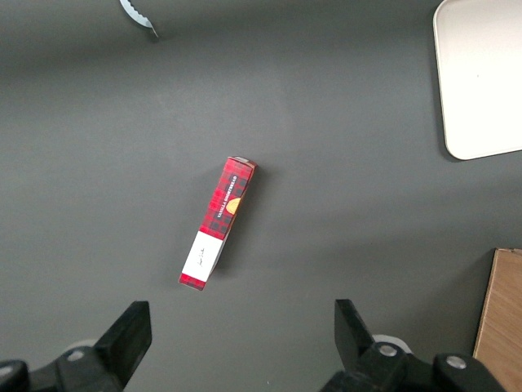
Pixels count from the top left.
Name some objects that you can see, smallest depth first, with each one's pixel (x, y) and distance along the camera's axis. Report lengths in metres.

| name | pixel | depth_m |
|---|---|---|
| red plaid box | [202, 258] | 0.496 |
| white serrated object | [133, 13] | 0.516 |
| white tray | [479, 42] | 0.522 |

